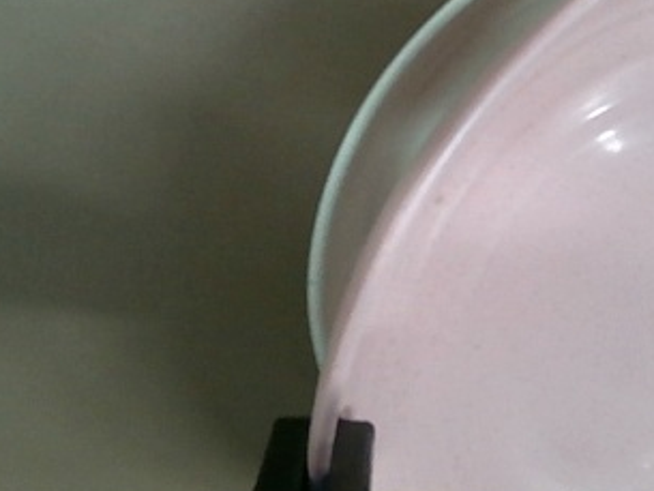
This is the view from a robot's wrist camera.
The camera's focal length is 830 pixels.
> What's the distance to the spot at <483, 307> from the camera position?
The camera is 19.5 centimetres from the spot at <483, 307>.
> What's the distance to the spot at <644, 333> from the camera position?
The camera is 21.3 centimetres from the spot at <644, 333>.
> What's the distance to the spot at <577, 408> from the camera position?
The camera is 21.6 centimetres from the spot at <577, 408>.
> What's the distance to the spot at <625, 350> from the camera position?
The camera is 21.4 centimetres from the spot at <625, 350>.
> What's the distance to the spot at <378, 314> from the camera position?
The camera is 17.5 centimetres from the spot at <378, 314>.
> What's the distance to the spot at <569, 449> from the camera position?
The camera is 21.8 centimetres from the spot at <569, 449>.
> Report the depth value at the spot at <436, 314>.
Approximately 18.7 centimetres.
